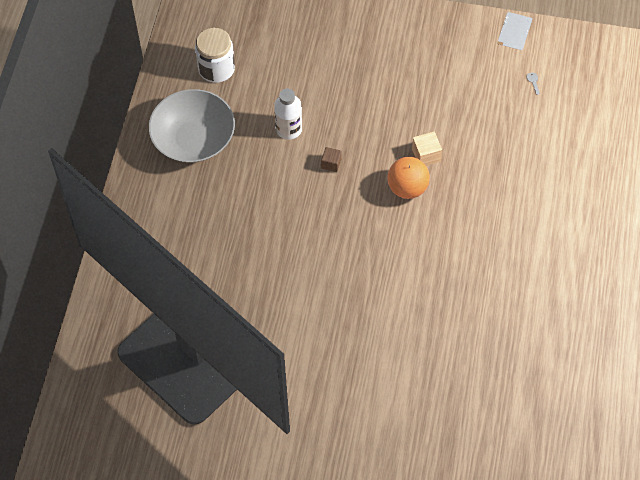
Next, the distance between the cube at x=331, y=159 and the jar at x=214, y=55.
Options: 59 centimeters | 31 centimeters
31 centimeters
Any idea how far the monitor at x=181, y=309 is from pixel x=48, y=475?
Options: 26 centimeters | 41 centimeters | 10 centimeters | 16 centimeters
41 centimeters
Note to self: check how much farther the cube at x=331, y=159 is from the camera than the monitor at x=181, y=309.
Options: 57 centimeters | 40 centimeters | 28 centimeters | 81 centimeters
40 centimeters
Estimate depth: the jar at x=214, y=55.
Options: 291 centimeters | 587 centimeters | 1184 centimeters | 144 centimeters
291 centimeters
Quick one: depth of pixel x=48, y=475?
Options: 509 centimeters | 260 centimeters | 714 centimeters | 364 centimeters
260 centimeters
